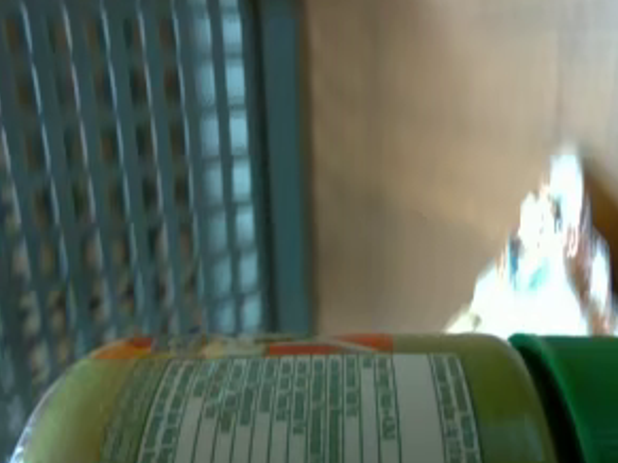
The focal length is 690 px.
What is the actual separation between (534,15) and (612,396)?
0.802 ft

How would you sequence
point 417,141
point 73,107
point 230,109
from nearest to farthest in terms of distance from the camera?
point 417,141, point 73,107, point 230,109

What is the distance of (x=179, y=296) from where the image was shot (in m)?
0.52

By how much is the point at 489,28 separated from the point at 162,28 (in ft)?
0.81

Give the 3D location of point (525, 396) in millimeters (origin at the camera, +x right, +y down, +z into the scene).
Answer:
(25, 19, 75)

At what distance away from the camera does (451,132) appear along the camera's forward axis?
0.35 metres

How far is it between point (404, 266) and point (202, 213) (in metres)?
0.17

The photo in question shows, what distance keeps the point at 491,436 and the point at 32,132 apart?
0.44 m

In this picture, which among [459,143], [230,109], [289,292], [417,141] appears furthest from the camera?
[289,292]

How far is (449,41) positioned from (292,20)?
0.683 ft

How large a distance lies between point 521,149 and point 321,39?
22.5 cm

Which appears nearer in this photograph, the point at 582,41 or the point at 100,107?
the point at 582,41

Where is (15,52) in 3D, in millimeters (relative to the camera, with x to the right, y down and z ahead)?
(-173, -107, 443)

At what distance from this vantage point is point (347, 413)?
0.242 ft

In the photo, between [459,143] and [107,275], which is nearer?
[459,143]

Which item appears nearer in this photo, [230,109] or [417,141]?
[417,141]

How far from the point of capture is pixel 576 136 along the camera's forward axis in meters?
0.27

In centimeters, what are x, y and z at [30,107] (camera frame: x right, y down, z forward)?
(-16.9, -7.6, 45.3)

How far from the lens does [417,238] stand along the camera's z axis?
1.313 ft

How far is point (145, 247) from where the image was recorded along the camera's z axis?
504 mm

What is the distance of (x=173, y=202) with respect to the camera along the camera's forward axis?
0.51 meters

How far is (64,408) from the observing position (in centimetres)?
8.0

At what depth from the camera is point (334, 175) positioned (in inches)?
19.67
